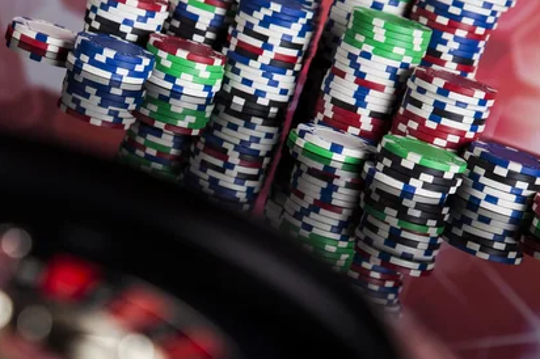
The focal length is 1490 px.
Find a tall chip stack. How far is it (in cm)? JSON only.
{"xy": [252, 98], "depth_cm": 70.9}
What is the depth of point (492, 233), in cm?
64.9
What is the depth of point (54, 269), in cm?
48.9
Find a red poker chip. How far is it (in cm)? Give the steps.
Location: (437, 125)
Edge pixels: (397, 113), (482, 130)
Apparent size = √((482 − 397)² + (130 − 113)²) = 87 px
Actual size ≈ 4.1 cm
Depth = focal length × actual size ÷ apparent size = 1490 × 4.1 ÷ 87 = 70.2 cm
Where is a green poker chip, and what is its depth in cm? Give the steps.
Location: (424, 153)
Edge pixels: (382, 140), (467, 168)
Apparent size = √((467 − 382)² + (168 − 140)²) = 89 px
Actual size ≈ 4.0 cm
Depth = focal length × actual size ÷ apparent size = 1490 × 4.0 ÷ 89 = 67.0 cm
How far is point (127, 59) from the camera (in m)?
0.664
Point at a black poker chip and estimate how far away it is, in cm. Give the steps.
Location: (426, 185)
Edge pixels: (378, 169), (450, 189)
Apparent size = √((450 − 378)² + (189 − 169)²) = 75 px
Actual size ≈ 3.3 cm
Depth = focal length × actual size ÷ apparent size = 1490 × 3.3 ÷ 75 = 65.6 cm
